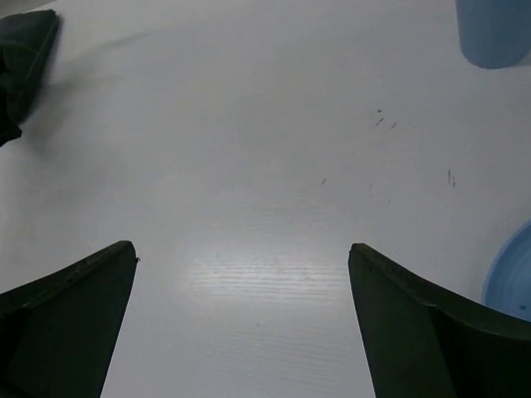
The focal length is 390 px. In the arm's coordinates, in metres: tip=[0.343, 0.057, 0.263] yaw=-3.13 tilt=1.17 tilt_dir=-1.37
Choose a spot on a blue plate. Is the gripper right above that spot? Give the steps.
Blue plate: at (524, 288)
Where the gripper would land: (358, 283)
Offset right in the picture ≈ 0.132 m
Offset up in the picture ≈ -0.008 m
Picture right, in the arm's axes = (cos(yaw), sin(yaw)) = (cos(-3.13), sin(-3.13)) = (-1.000, -0.012)
Picture up, in the arm's axes = (-sin(yaw), cos(yaw)) = (0.012, -1.000)
Move = offset right * picture right + offset up * picture up = 0.132 * (-1.000, -0.012) + (-0.008) * (0.012, -1.000) = (-0.132, 0.006) m
Target = tip + move = (0.343, 0.057) + (-0.132, 0.006) = (0.211, 0.063) m
Distance to move = sqrt((-0.132)^2 + 0.006^2) = 0.132 m
Lined up (within 0.02 m)? 0.132 >= 0.02, so no
